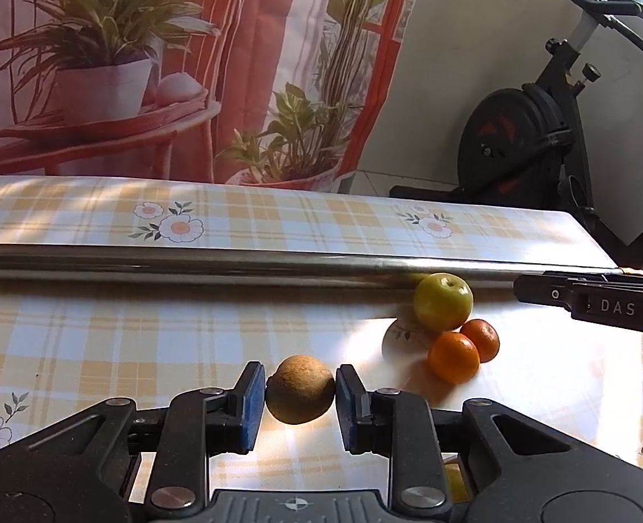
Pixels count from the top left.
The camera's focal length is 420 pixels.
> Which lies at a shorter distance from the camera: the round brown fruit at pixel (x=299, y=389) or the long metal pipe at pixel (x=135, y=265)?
the round brown fruit
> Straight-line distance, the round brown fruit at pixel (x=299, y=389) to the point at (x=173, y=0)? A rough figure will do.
548 millimetres
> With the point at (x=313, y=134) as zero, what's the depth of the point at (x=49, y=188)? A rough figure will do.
-540 millimetres
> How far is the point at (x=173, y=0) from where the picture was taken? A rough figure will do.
468 millimetres
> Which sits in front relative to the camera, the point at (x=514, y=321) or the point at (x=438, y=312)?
the point at (x=438, y=312)
